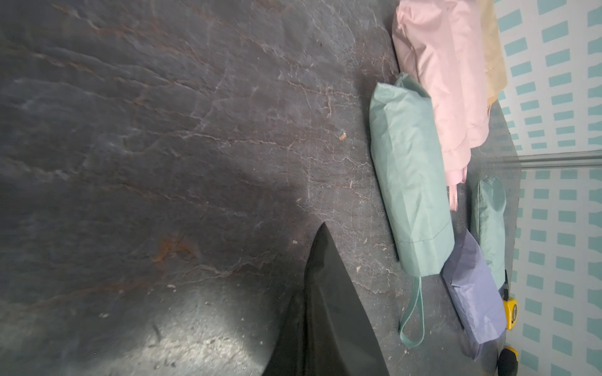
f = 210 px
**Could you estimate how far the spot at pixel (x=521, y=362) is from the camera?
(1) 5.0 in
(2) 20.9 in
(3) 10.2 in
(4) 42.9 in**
(2)

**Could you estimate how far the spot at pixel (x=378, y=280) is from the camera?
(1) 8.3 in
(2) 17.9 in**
(1)

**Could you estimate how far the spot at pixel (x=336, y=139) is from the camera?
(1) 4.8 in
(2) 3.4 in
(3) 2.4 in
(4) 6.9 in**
(4)

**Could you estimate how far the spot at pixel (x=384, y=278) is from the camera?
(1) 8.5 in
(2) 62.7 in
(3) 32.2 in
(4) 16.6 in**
(1)

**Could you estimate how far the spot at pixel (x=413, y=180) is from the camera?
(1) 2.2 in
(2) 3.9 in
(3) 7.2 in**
(3)

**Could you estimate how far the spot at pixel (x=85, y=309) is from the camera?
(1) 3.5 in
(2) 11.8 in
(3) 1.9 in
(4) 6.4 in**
(1)

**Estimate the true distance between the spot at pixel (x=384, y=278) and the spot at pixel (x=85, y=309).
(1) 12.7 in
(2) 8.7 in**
(2)

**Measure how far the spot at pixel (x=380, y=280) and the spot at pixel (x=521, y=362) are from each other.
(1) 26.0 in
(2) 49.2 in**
(1)

